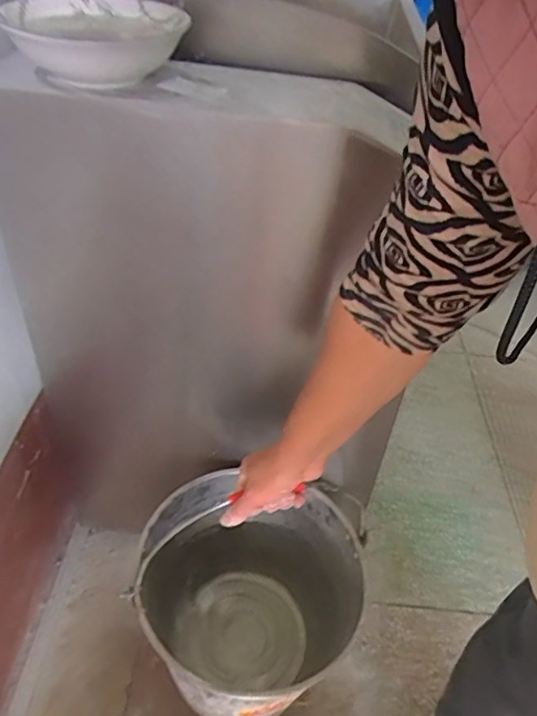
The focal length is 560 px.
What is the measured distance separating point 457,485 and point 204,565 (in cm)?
68.9

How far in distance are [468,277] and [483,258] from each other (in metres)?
0.021

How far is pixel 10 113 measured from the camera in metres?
0.564

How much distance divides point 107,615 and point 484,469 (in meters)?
0.923

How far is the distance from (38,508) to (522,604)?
0.790 m

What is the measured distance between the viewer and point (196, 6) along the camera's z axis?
69.1 cm

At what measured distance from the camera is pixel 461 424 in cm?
150.6

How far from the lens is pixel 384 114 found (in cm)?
59.7

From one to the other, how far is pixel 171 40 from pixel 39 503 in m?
0.797

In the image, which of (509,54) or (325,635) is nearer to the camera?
(509,54)

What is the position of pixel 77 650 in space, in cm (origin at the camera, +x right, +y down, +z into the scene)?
(-34.5, 52.8, 105.0)

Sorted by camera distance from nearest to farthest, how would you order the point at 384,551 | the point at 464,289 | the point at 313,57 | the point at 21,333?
the point at 464,289 < the point at 313,57 < the point at 21,333 < the point at 384,551

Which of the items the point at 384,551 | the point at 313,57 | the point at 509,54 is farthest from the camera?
the point at 384,551

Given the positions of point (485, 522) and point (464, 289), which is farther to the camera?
point (485, 522)

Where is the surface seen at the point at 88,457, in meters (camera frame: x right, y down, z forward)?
(-0.337, 0.186, 1.072)

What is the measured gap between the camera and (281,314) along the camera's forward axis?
102.6 centimetres

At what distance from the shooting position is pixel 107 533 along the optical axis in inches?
47.22

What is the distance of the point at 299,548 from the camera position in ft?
3.347

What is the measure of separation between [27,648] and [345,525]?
2.061 ft

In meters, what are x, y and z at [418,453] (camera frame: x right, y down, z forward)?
(0.378, 0.239, 1.420)

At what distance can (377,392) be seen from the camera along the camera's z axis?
20.65 inches

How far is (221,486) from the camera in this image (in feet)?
3.020

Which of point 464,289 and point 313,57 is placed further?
point 313,57
